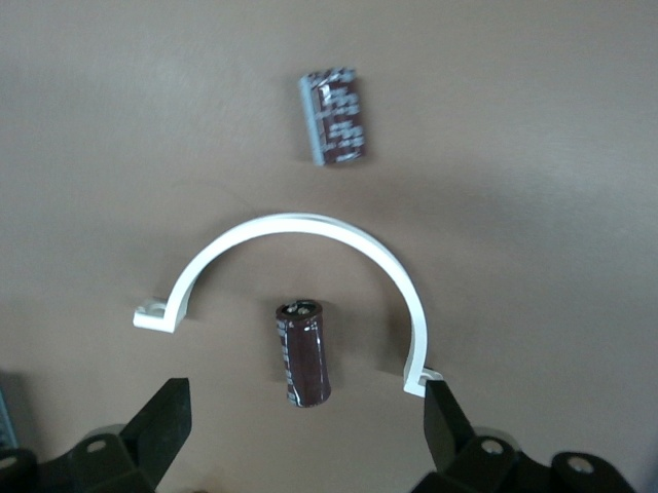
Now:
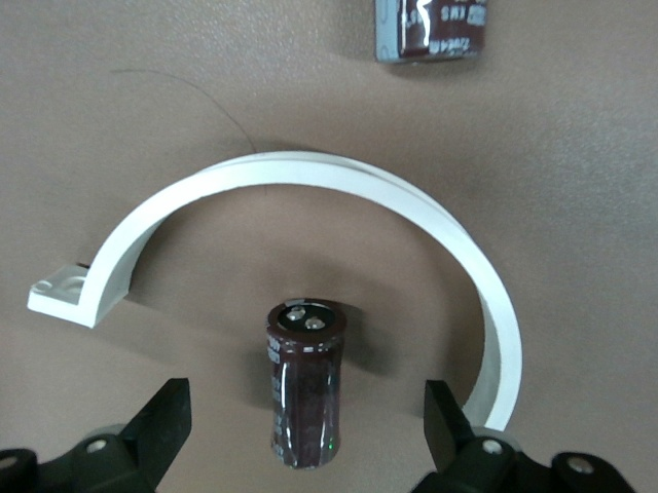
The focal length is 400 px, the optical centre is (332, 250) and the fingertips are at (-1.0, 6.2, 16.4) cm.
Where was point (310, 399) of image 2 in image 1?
[307, 356]
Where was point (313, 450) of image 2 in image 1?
[313, 391]
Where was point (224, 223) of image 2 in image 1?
[243, 261]
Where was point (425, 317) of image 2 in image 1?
[372, 304]
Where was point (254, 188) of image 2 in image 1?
[258, 238]
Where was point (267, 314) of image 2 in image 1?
[275, 311]
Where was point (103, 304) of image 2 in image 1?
[177, 317]
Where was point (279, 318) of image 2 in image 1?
[282, 311]
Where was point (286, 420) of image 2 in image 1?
[294, 373]
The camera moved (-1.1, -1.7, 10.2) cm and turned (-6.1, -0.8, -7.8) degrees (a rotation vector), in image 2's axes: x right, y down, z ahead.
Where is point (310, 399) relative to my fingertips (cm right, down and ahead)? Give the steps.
Match in image 1: (307, 356)
Lens distortion: small
Without the rotation = (307, 356) rotated by (6.1, 0.8, 7.8) degrees = (302, 308)
Parallax in y = 308 - 399 = -91 px
Pixels from centre = 308 - 250 = 58 px
Depth = (focal length · move down - pixels from centre · move ahead) / parallax = (400 · (-1.7) - 58 · 10.2) / (-91) = (-680 - 591.6) / (-91) = -1271.6 / (-91) = 14.0 cm
Right of the camera = (x - centre x) · depth / focal length = (310 - 332) · 14.0 / 400 = -0.8 cm
Down from the camera = (y - centre y) · depth / focal length = (399 - 250) · 14.0 / 400 = 5.2 cm
Offset = (right, down, depth) - fingertips = (-0.8, 5.2, 14.0) - (-1.0, 6.2, 16.4) = (0.2, -1.0, -2.4) cm
Is that point where the fingertips would close? maybe
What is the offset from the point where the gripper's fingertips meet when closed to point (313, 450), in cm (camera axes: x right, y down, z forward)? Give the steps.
Match in image 1: (313, 391)
Lens distortion: small
Without the rotation = (313, 391) rotated by (6.1, 0.8, 7.8) degrees = (304, 341)
Parallax in y = 341 - 450 = -109 px
Pixels from centre = 341 - 250 = 91 px
Depth = (focal length · move down - pixels from centre · move ahead) / parallax = (400 · (-1.7) - 91 · 10.2) / (-109) = (-680 - 928.2) / (-109) = -1608.2 / (-109) = 14.8 cm
Right of the camera = (x - centre x) · depth / focal length = (313 - 332) · 14.8 / 400 = -0.7 cm
Down from the camera = (y - centre y) · depth / focal length = (450 - 250) · 14.8 / 400 = 7.4 cm
Offset = (right, down, depth) - fingertips = (-0.7, 7.4, 14.8) - (-1.0, 6.2, 16.4) = (0.3, 1.2, -1.6) cm
Is that point where the fingertips would close? maybe
